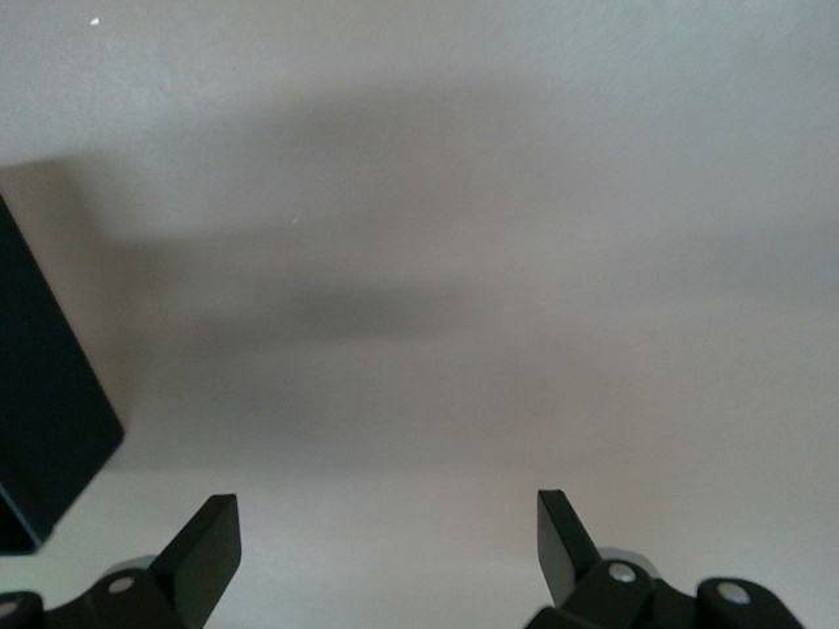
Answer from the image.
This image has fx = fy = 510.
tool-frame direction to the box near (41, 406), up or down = down
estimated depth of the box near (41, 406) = 336 mm
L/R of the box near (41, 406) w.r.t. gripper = left
